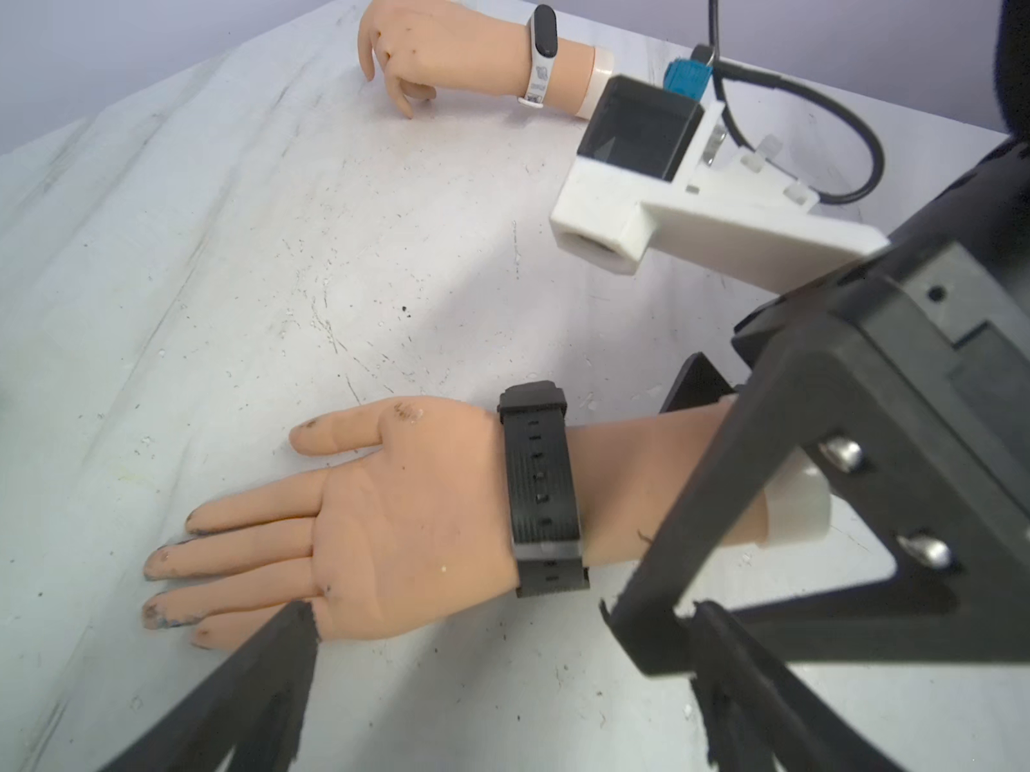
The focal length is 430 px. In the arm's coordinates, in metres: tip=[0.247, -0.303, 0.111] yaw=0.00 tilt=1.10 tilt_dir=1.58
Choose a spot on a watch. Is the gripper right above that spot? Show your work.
Watch: at (545, 523)
Where the gripper would land: (511, 665)
Error right in the picture ~ 0.012 m
Error up in the picture ~ 0.034 m
Picture right, in the arm's axes = (cos(yaw), sin(yaw)) = (cos(0.00), sin(0.00)) = (1.000, 0.000)
Picture up, in the arm's axes = (-sin(yaw), cos(yaw)) = (0.000, 1.000)
Move = error right * picture right + error up * picture up = 0.012 * (1.000, 0.000) + 0.034 * (0.000, 1.000) = (0.012, 0.034) m
Goal = tip + move = (0.247, -0.303) + (0.012, 0.034) = (0.259, -0.269) m
Length of the move = sqrt(0.012**2 + 0.034**2) = 0.036 m
Lined up (within 0.02 m)? 0.036 >= 0.02, so no
